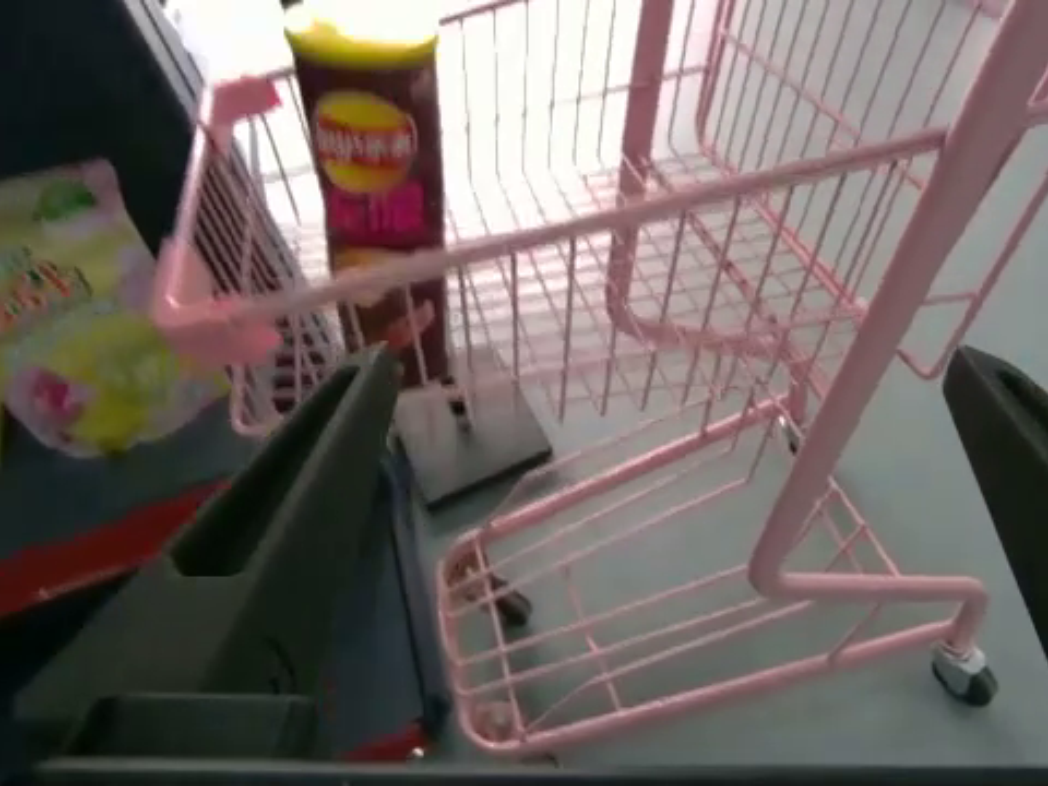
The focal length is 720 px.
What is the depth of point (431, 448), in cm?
120.6
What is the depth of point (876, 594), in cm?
67.5
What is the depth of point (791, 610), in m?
0.938
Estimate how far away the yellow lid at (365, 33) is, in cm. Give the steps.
Actual size ≈ 6.4 cm
Opposite edges: (287, 33), (437, 33)
Size in pixels = 437 − 287 = 150 px
Depth = focal length × actual size ÷ size in pixels = 720 × 6.4 ÷ 150 = 30.7 cm
